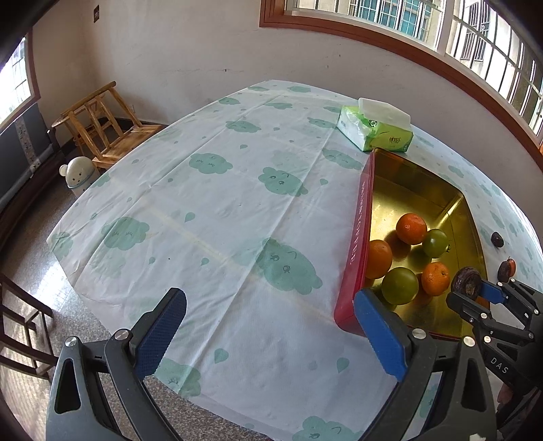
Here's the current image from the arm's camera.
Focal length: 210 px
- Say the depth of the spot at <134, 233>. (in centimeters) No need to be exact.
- The camera is 20 centimeters from the spot at <134, 233>.
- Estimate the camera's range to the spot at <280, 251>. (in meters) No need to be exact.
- The depth is 0.20 meters.
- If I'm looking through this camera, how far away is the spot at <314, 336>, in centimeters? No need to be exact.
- 16 centimeters or so.
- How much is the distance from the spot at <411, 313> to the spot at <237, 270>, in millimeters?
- Around 182 millimeters.
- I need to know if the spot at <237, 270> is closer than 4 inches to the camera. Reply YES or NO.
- NO
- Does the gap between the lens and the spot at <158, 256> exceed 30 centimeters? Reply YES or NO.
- NO
